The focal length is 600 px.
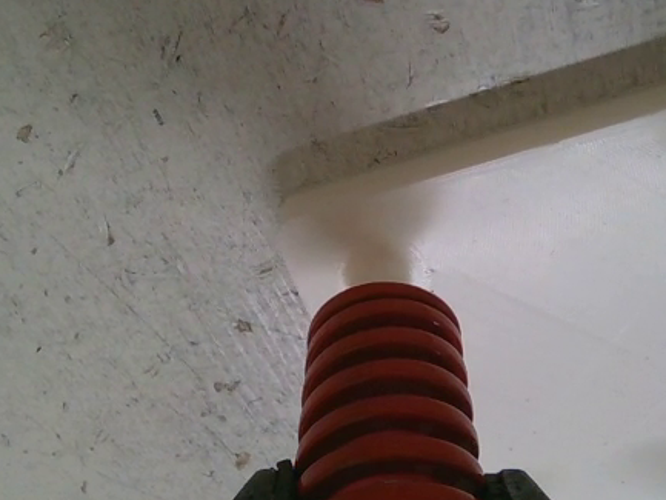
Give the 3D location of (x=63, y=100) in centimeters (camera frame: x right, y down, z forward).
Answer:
(-5.8, -3.2, 13.9)

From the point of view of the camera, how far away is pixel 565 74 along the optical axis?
130mm

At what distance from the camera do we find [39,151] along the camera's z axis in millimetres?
145

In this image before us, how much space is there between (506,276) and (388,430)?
0.234 ft

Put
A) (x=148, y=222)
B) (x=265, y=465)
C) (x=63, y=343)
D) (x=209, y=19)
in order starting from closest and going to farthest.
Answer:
(x=209, y=19)
(x=148, y=222)
(x=63, y=343)
(x=265, y=465)

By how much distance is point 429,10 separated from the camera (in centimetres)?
12.5

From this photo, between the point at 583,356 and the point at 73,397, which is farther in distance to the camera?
the point at 73,397

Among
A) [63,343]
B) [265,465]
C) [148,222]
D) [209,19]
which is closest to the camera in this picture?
[209,19]

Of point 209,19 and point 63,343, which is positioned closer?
point 209,19

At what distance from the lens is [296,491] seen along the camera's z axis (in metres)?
0.087

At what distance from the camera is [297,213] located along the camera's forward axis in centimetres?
14.5

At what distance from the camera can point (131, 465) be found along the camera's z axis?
19.8cm

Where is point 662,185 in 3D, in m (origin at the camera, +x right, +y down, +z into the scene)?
(0.077, -0.015, 0.134)

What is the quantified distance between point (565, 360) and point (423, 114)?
0.079 meters

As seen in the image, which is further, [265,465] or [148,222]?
[265,465]

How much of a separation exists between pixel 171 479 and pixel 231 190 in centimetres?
10.9

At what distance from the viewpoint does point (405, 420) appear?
0.089 metres

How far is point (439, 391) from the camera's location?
9.6cm

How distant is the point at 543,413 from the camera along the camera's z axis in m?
0.171

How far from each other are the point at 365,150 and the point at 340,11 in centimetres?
3.0

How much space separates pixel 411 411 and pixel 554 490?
12.7 centimetres

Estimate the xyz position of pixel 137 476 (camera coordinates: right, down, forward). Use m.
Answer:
(-0.064, 0.075, 0.200)
